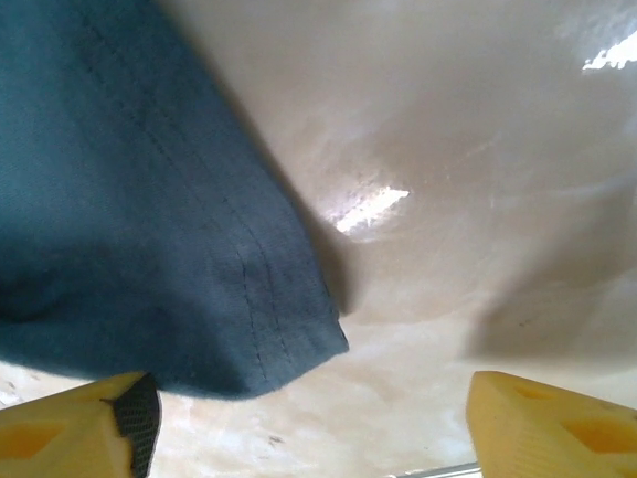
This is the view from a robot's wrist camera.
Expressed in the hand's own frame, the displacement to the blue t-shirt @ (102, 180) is 4.5 centimetres to the left, 4.1 centimetres up and 2.0 centimetres forward.
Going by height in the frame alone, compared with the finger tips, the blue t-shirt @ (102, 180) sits higher.
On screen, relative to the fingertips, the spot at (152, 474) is lower.
